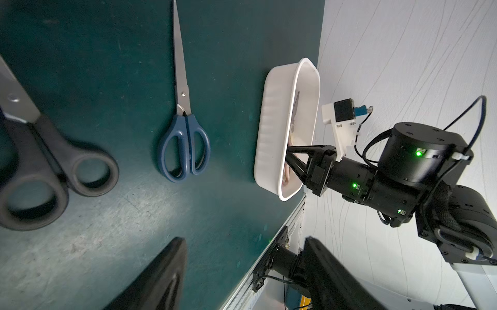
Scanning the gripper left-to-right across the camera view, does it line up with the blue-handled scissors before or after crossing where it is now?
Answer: before
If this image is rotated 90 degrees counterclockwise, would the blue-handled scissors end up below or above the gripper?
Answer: below
